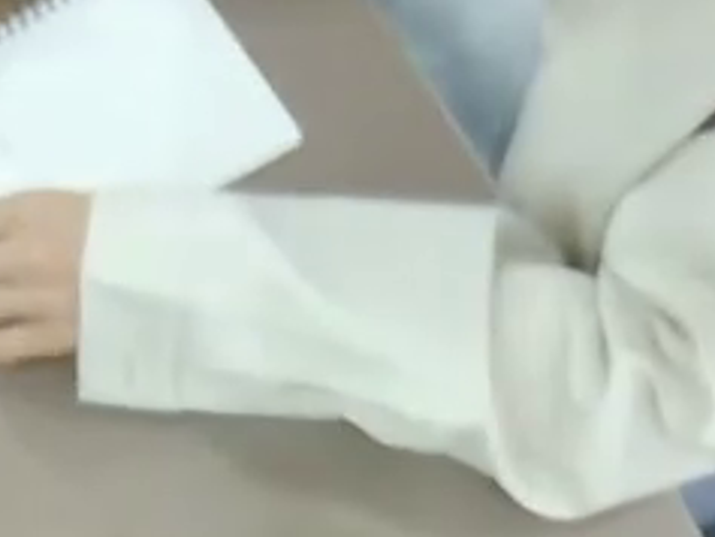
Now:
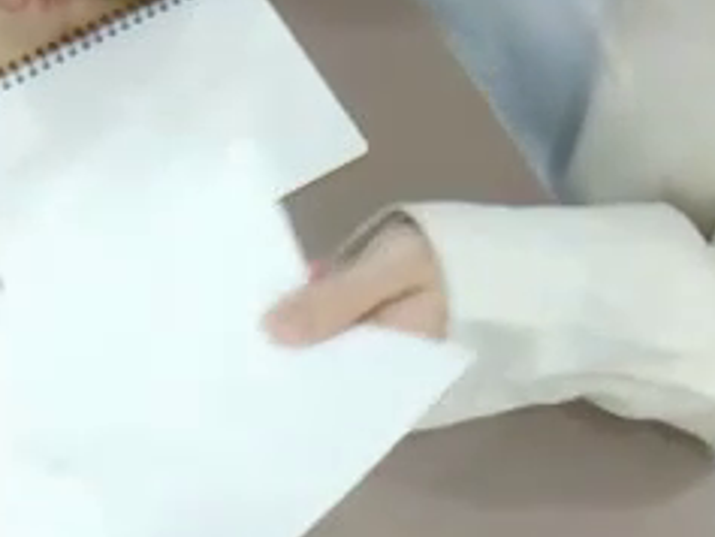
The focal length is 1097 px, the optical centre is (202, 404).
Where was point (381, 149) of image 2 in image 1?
[317, 139]
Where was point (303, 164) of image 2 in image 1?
[231, 157]
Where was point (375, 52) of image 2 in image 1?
[315, 42]
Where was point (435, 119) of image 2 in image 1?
[380, 115]
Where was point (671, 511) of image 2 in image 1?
out of view
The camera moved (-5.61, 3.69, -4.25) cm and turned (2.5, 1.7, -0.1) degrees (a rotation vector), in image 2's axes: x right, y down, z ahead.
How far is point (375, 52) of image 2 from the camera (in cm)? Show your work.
In image 1: (315, 42)
Lens distortion: too large to triangulate
Depth ≈ 59.6 cm
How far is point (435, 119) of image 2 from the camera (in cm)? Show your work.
In image 1: (380, 115)
Lens distortion: too large to triangulate
Depth ≈ 58.7 cm
